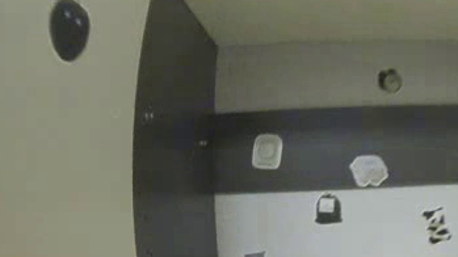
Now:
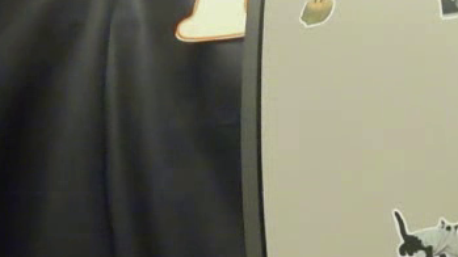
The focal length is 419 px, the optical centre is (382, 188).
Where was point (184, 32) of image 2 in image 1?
out of view
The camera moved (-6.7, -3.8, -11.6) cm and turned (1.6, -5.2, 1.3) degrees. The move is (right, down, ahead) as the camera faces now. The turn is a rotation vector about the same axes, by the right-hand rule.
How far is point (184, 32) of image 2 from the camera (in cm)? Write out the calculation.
Same point in image 1: out of view, so can't triangulate
Depth by eye ≈ 70.3 cm
